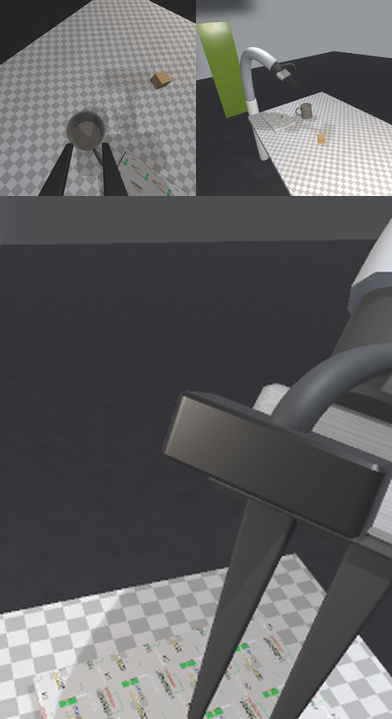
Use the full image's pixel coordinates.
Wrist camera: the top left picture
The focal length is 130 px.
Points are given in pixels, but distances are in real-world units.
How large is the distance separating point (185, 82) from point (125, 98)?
200 mm

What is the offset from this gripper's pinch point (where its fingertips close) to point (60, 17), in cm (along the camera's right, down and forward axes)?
(-41.6, -93.7, 129.3)

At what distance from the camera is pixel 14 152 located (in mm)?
285

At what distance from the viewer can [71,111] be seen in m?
0.330

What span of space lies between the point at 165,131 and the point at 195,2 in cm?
225.3

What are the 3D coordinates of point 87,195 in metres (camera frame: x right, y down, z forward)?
(-0.023, 0.203, 0.262)

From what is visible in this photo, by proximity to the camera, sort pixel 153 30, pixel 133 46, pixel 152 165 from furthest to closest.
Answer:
pixel 153 30 → pixel 133 46 → pixel 152 165

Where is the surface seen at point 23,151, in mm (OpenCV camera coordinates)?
(-171, 123, 286)

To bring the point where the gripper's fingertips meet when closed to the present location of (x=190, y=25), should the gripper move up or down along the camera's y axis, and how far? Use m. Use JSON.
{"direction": "up", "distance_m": 0.331}

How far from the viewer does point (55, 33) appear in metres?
0.436

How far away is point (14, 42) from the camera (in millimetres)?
1229

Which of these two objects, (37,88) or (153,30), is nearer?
(37,88)

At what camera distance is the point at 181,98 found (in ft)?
1.204

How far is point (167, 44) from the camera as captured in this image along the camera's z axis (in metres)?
0.450

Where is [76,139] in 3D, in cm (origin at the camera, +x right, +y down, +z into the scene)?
(-5.2, 9.8, 30.0)

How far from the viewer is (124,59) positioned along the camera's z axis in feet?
1.346

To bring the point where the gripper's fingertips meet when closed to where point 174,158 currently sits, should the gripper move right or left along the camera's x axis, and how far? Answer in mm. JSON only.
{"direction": "right", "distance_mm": 192}

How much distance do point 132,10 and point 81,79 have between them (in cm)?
38.6

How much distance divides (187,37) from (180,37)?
29 millimetres

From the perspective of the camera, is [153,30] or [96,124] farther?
[153,30]

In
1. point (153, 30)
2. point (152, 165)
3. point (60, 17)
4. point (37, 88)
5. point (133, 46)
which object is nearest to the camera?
point (152, 165)

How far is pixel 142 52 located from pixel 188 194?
39.9cm

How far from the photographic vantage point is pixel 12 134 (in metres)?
0.299

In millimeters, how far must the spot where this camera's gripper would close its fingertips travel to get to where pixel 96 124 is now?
206

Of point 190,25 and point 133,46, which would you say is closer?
point 133,46

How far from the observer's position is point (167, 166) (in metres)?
0.293

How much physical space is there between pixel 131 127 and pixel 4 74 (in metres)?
0.385
